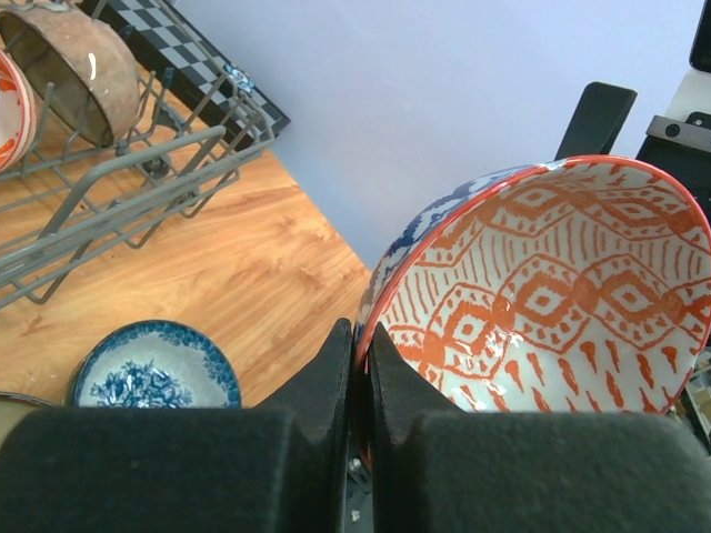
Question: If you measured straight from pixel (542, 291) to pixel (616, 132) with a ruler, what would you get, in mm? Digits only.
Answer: 93

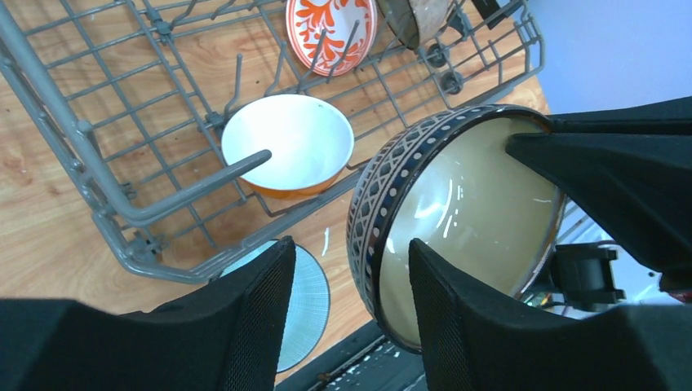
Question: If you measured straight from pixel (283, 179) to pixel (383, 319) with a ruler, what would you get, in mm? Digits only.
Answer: 193

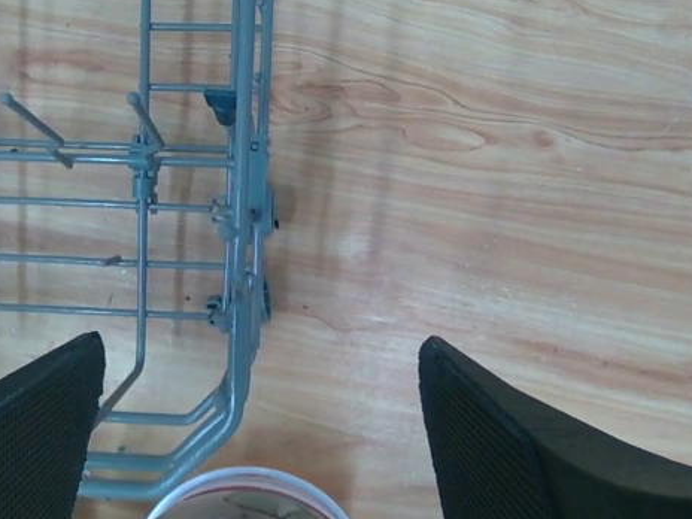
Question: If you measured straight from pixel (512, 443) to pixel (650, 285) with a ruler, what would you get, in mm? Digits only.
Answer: 310

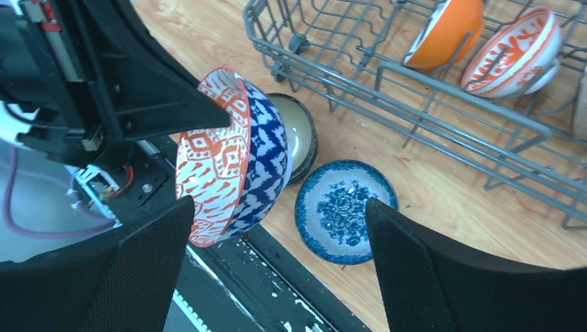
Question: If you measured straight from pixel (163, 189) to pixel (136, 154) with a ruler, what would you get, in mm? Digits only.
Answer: 79

